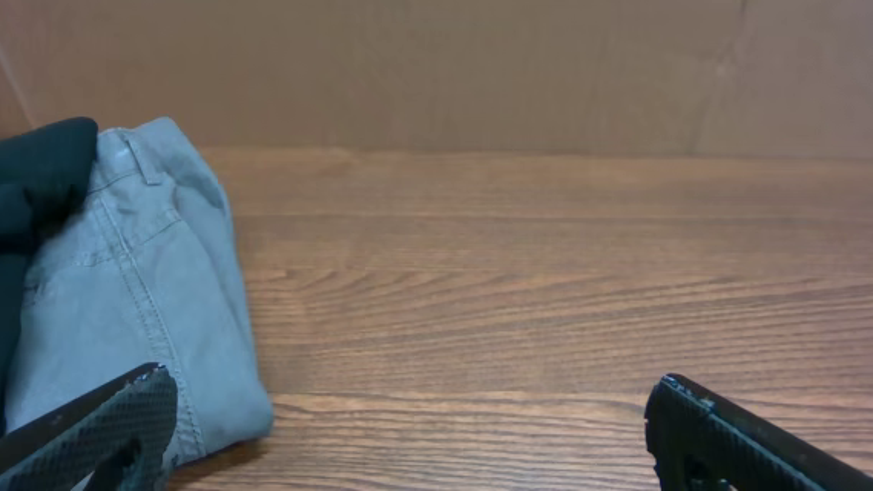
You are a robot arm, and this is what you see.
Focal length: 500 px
- forward gap from fingertips along the gripper's pointing direction to the dark cloth at (3, 186): 169 mm
- distance from fingertips to the grey cloth at (135, 299): 224 mm
- the dark cloth at (3, 186) side relative to gripper (left/right): left
